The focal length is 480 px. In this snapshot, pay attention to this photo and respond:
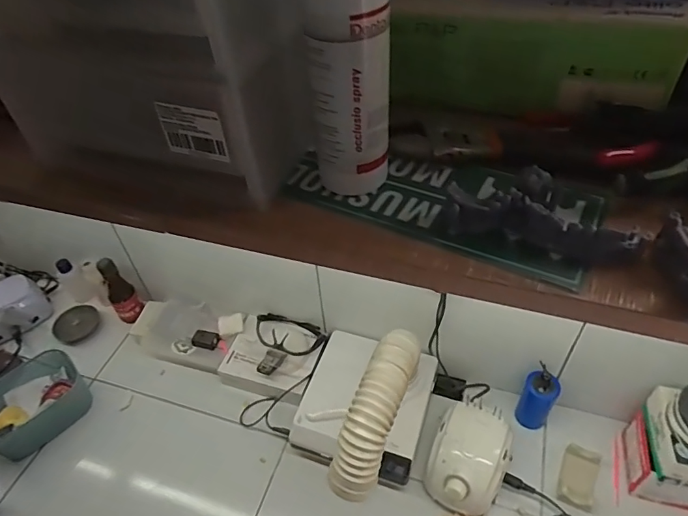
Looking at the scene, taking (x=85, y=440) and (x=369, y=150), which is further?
(x=85, y=440)

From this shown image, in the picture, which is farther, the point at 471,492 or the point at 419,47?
the point at 471,492

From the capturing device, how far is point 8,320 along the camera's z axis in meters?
0.871

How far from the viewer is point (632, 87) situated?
1.113ft

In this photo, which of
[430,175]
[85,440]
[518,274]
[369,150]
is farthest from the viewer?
[85,440]

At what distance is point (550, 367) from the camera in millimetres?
779

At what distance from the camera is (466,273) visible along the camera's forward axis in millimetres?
283

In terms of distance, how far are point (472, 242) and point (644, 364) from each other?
676 millimetres

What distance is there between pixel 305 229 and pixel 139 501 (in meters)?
0.750

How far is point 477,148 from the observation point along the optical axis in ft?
1.133

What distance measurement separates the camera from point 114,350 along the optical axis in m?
0.898

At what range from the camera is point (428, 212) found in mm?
320

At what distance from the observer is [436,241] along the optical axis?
296 millimetres

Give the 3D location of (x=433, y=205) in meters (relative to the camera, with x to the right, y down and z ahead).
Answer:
(0.060, -0.035, 0.324)

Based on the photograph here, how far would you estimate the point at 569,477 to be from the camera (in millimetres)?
734

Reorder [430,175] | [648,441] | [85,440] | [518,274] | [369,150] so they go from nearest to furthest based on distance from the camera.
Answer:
[518,274] → [369,150] → [430,175] → [648,441] → [85,440]

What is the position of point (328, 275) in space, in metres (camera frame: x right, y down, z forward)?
(-0.028, 0.031, 0.849)

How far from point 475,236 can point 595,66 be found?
16.1cm

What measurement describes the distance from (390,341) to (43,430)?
0.564 metres

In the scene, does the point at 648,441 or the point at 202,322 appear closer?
the point at 648,441

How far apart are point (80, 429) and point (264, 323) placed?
34.5 cm

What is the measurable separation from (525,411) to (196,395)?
0.563 meters

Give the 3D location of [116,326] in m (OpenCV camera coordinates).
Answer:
(-0.433, 0.131, 0.914)
